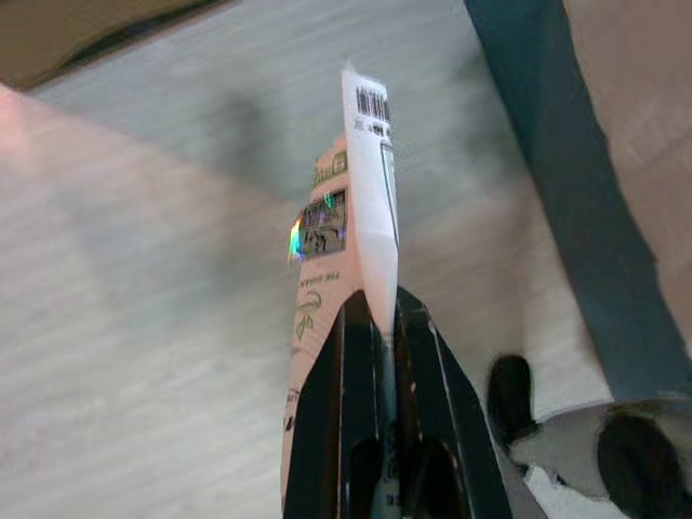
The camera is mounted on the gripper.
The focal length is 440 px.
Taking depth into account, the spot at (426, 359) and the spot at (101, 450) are 677 millimetres apart.
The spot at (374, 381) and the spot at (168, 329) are 616 millimetres apart.
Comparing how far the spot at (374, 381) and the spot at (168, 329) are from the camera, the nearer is the spot at (374, 381).
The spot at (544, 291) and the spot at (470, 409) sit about 659 millimetres from each other.
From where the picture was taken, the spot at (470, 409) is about 72 millimetres away.
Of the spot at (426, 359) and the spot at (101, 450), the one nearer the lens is the spot at (426, 359).
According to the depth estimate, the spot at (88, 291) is 625 millimetres from the camera.
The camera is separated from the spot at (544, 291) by 670 millimetres.
